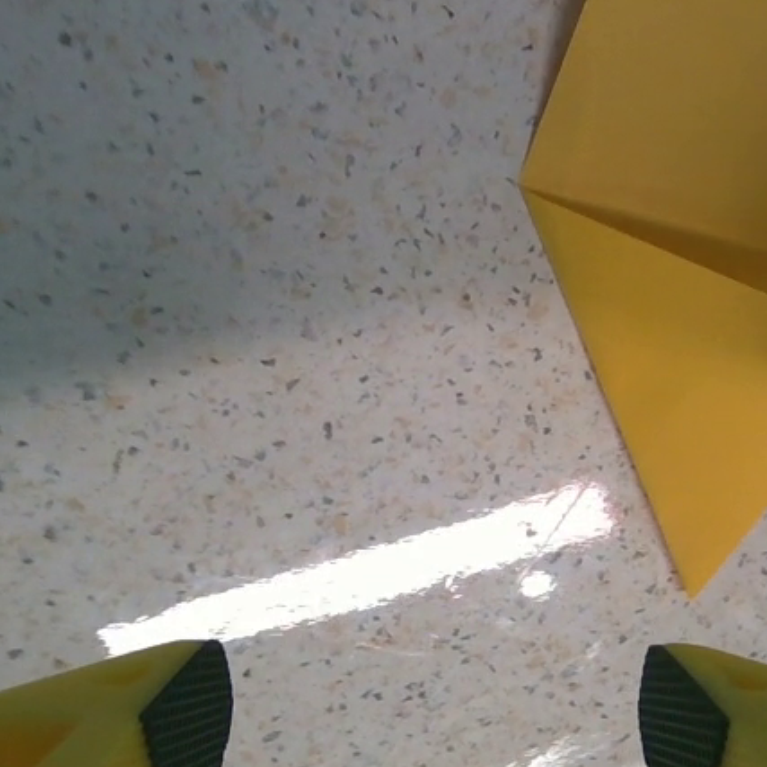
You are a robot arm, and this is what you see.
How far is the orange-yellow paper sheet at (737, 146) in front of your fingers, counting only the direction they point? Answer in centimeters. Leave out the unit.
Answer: 13.7
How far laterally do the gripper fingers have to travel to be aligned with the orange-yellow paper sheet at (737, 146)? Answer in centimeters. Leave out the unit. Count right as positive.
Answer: 8.2
